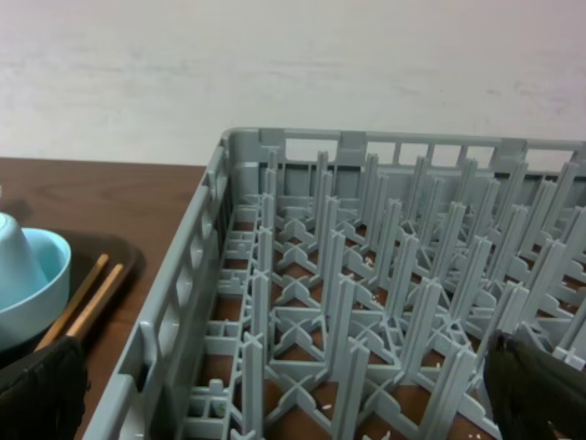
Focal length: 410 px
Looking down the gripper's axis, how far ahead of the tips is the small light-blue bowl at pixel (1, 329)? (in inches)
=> Roughly 5.9 inches.
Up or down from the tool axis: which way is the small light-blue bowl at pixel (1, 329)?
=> It's down in the gripper's frame.
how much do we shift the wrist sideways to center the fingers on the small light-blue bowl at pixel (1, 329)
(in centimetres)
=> 19.3 centimetres to the left, roughly.
